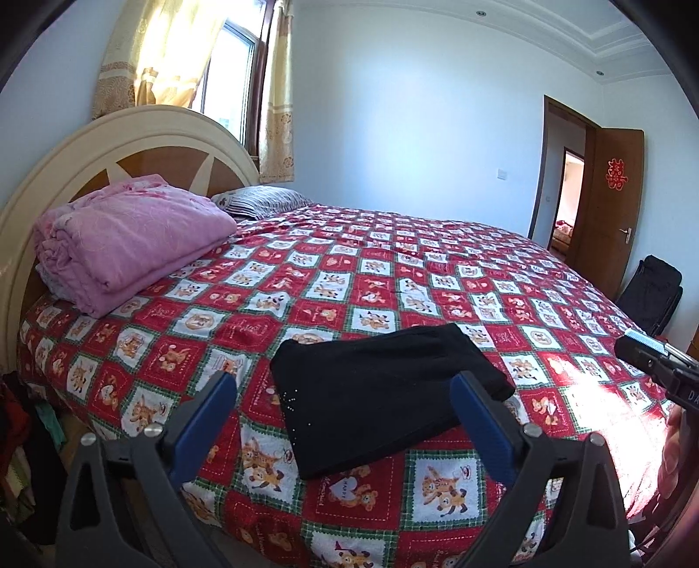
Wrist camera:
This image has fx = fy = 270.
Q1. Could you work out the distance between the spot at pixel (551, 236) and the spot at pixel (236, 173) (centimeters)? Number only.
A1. 475.9

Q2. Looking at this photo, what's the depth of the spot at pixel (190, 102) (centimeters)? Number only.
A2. 84.5

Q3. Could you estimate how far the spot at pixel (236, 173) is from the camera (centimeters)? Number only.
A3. 138.3

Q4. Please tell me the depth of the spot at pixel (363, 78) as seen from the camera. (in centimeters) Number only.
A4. 182.3

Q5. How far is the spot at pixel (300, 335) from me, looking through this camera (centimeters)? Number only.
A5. 40.1

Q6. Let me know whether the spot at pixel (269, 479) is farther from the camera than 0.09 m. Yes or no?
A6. yes

